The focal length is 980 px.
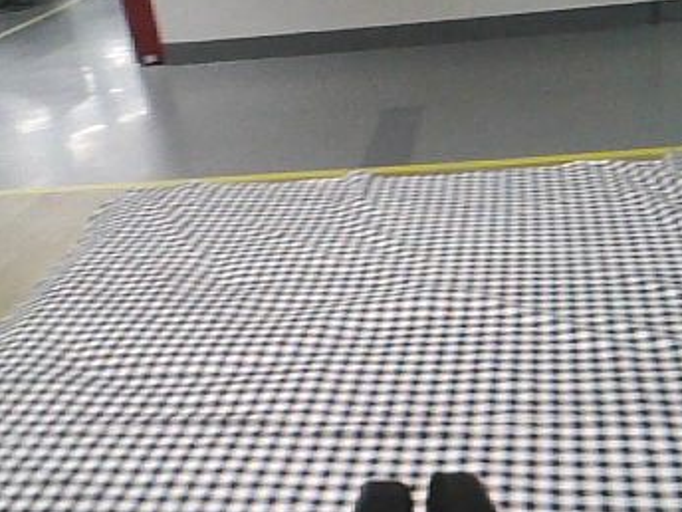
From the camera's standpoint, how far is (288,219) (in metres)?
1.506

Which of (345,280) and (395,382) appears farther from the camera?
(345,280)

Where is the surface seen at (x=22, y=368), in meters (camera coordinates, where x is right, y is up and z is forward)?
(-0.366, -0.131, 1.170)

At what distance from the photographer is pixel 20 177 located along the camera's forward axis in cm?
369.9

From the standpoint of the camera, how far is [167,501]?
87.8cm

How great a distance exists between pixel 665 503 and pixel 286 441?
35.6cm

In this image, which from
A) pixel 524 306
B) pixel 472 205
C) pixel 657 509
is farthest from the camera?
pixel 472 205

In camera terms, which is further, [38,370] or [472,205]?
[472,205]

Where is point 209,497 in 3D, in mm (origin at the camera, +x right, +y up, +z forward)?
(-116, -213, 872)

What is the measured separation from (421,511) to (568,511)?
726mm

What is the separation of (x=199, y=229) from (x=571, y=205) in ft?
1.841

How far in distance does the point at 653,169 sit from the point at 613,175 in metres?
0.059

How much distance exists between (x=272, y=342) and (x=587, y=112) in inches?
104.13

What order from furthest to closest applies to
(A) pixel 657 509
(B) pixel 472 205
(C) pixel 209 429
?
1. (B) pixel 472 205
2. (C) pixel 209 429
3. (A) pixel 657 509

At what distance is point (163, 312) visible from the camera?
125.7 centimetres

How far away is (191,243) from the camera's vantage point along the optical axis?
4.823ft

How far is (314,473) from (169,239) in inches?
27.36

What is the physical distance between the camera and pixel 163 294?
1312 millimetres

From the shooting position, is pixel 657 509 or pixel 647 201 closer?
pixel 657 509

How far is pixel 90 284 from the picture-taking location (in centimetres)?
137.9

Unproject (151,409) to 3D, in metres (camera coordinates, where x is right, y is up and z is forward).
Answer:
(-0.196, -0.161, 1.037)

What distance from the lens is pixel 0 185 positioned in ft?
11.886

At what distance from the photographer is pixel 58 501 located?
0.904m
